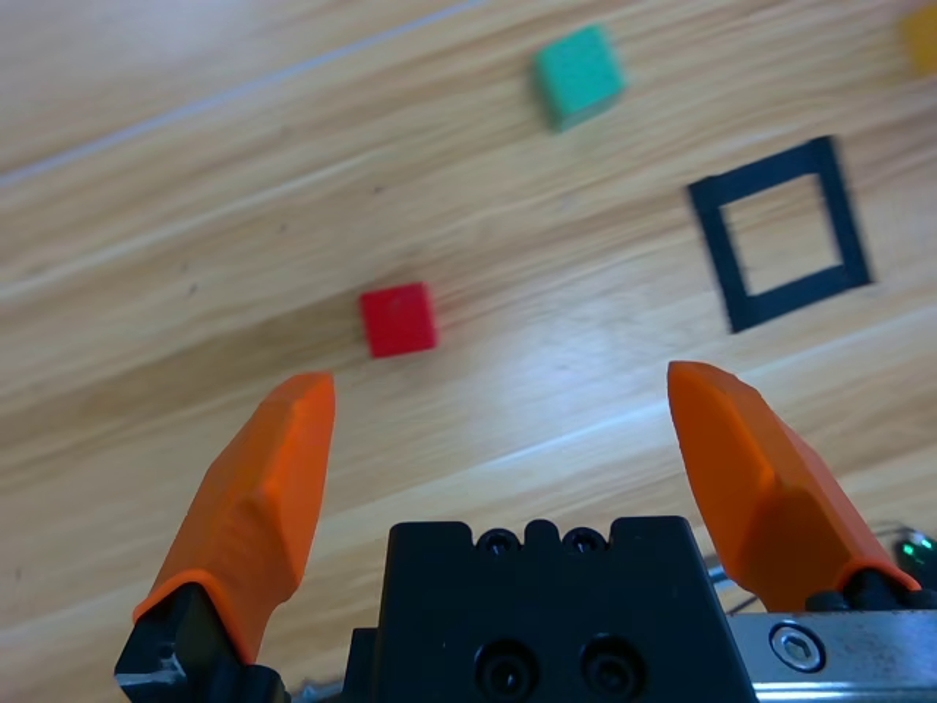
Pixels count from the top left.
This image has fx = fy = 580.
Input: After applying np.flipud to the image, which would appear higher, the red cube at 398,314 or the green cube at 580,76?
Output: the red cube
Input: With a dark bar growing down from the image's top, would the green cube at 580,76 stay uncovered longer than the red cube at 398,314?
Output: no
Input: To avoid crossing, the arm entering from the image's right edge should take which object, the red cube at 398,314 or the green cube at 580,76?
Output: the green cube
